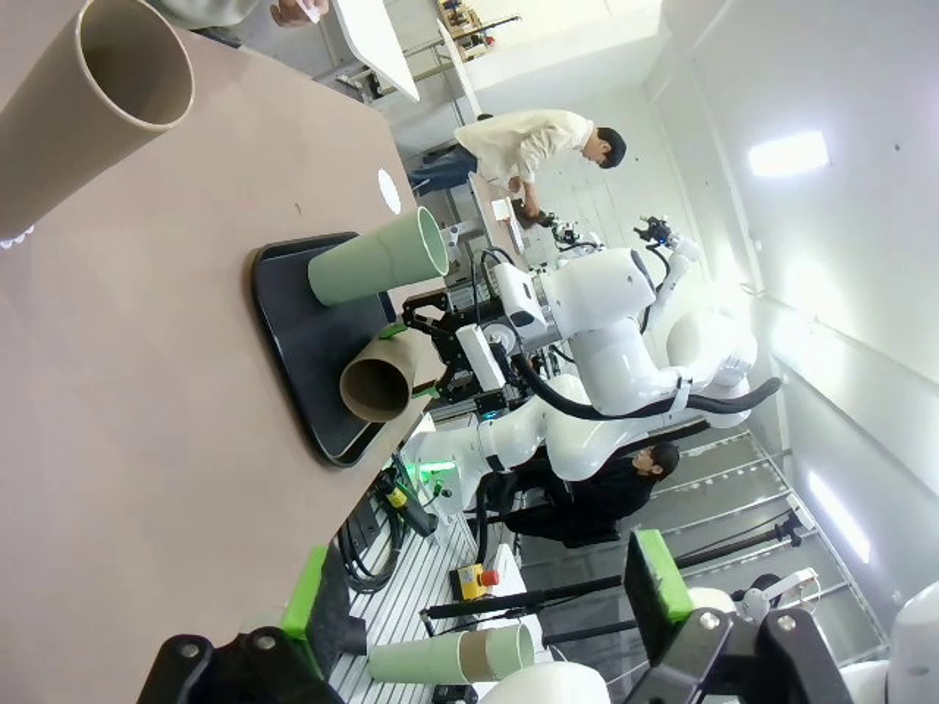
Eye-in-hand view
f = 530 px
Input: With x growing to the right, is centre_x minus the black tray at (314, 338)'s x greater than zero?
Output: Yes.
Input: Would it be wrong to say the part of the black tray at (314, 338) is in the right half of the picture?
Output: Yes.
